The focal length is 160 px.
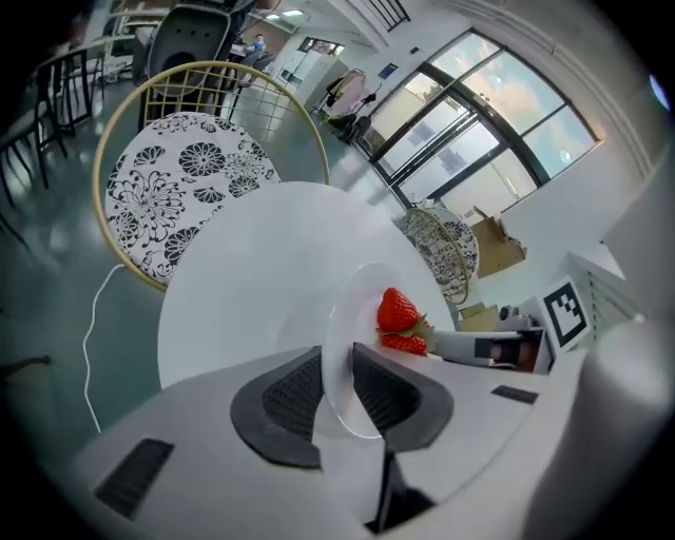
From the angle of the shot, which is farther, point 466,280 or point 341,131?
point 341,131

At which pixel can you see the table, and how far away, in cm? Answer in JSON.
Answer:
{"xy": [253, 273], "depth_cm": 12.0}

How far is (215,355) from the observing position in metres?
0.078

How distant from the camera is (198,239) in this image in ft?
0.326

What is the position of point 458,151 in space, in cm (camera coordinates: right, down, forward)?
(231.2, -232.2, 227.2)

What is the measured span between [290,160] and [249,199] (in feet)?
7.073

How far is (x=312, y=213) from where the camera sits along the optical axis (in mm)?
198

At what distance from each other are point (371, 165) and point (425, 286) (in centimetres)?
396.2

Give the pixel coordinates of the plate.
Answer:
(340, 364)

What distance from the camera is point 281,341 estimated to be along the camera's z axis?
0.110m

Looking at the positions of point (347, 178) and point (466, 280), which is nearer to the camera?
point (466, 280)

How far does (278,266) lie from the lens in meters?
0.138

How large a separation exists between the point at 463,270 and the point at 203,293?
0.704 m

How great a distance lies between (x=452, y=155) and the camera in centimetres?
236.5

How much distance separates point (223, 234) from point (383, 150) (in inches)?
165.05

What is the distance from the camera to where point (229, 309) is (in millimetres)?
97

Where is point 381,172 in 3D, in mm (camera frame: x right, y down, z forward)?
(966, -2294, 3369)

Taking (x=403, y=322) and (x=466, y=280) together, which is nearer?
(x=403, y=322)

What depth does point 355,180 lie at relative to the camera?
7.987 feet

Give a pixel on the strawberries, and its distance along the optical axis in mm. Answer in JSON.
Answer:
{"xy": [398, 312], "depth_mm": 144}
